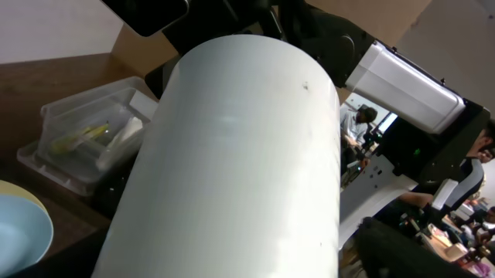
Best lateral move for the gripper to line up with the yellow plate at x=9, y=189: left.
The sideways direction that takes the gripper toward the light-blue bowl at x=26, y=226 is left.
